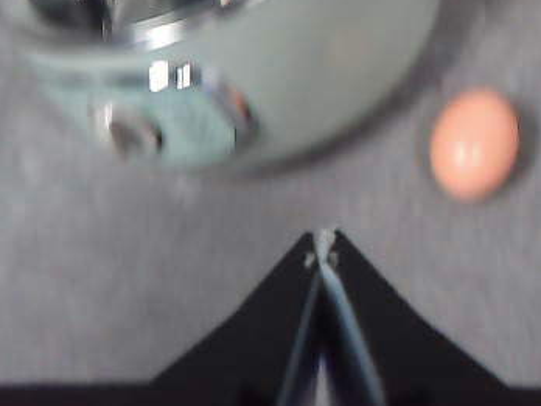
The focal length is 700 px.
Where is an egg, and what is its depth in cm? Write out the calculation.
Position in the image: (474, 133)
Endpoints: (474, 91), (474, 199)
Span in the image = 199 - 91 = 108 px
Actual span ≈ 5.6 cm
Depth = focal length * actual span / span in the image = 700 * 5.6 / 108 = 36.3 cm
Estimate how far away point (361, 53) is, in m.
0.355
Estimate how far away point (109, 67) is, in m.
0.321
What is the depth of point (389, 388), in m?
0.078
